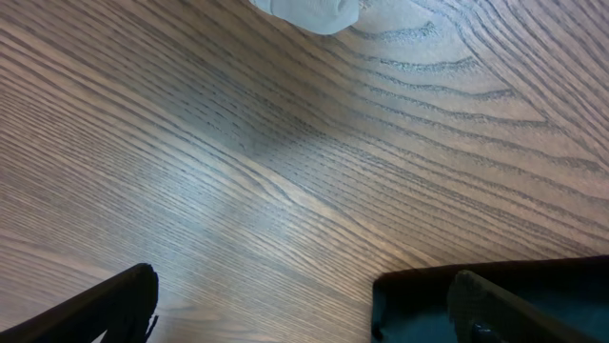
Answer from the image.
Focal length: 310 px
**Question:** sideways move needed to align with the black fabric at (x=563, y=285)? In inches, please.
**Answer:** Right 7.8 in

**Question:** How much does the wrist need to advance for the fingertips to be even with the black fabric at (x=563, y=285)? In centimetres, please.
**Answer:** Roughly 10.3 cm

